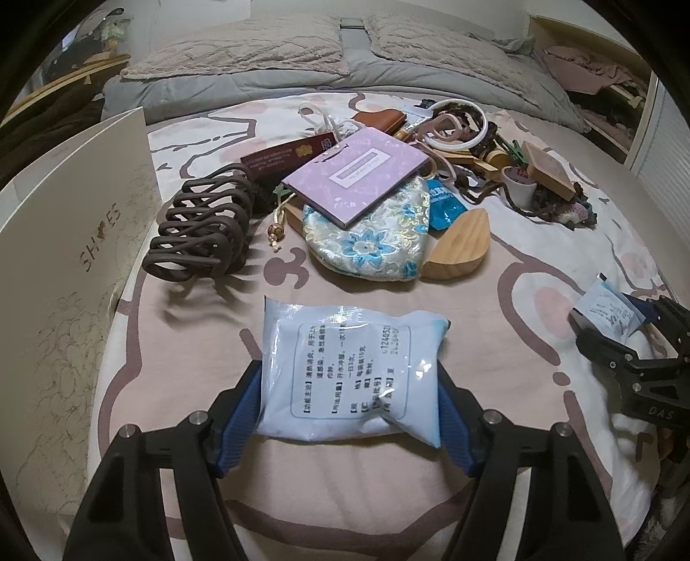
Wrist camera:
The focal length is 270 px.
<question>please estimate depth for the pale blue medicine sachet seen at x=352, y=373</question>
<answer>10 cm</answer>
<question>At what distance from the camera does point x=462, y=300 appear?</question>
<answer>15 cm</answer>
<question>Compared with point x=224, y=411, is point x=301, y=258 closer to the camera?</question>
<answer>no</answer>
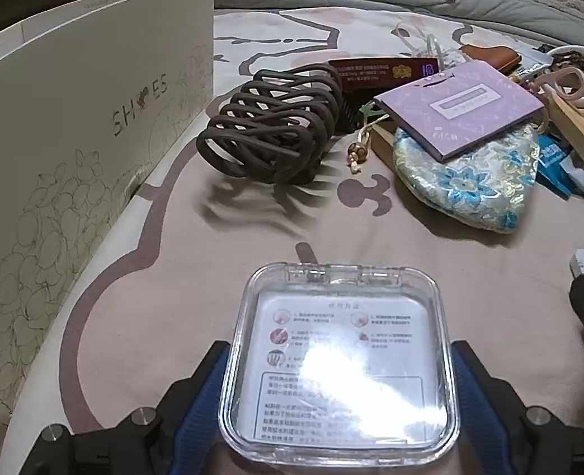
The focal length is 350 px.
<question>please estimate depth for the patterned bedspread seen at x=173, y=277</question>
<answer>14 cm</answer>
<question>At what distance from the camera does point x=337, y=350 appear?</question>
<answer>11 cm</answer>
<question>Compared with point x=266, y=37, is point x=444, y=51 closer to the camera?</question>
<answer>yes</answer>
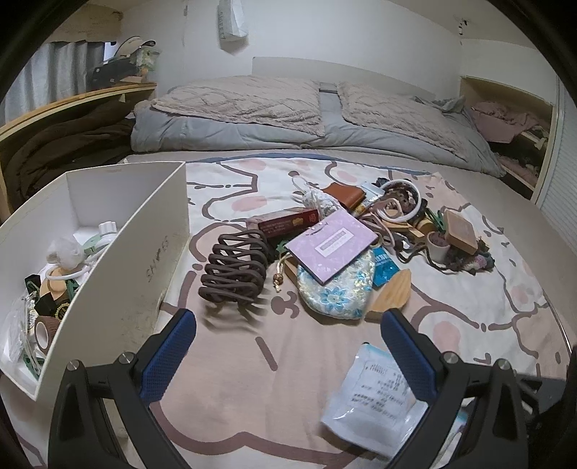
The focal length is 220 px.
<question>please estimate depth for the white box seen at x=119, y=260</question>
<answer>13 cm</answer>
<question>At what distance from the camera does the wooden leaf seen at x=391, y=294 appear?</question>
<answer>22 cm</answer>
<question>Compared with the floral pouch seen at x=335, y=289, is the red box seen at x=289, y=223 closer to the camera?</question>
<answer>no</answer>
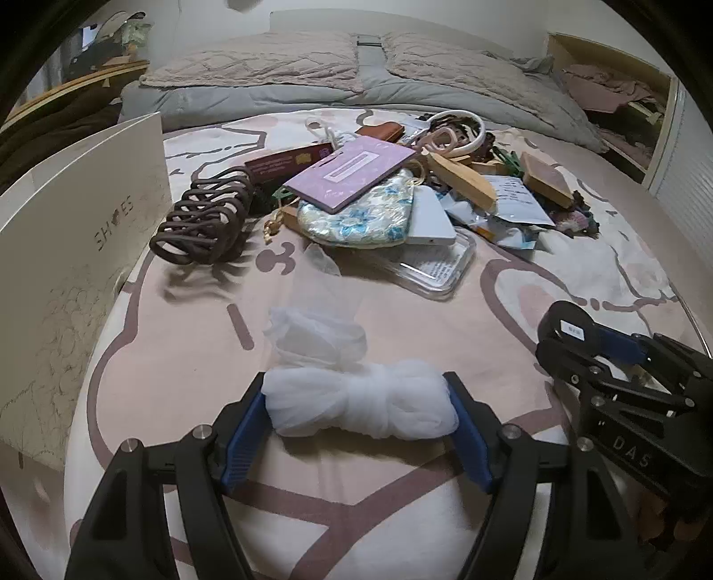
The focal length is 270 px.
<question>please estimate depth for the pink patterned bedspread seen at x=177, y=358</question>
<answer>13 cm</answer>
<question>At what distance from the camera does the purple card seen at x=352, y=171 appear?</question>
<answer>20 cm</answer>
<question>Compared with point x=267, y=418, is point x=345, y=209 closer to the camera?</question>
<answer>no</answer>
